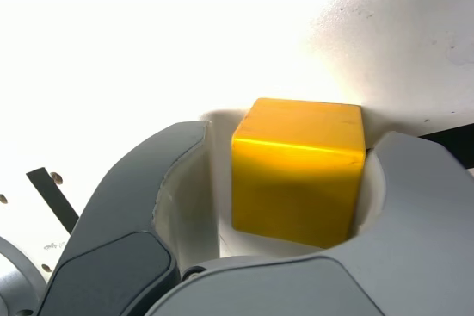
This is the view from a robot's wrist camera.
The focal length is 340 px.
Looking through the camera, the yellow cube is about 4.0 inches away.
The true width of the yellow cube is 1.5 inches.
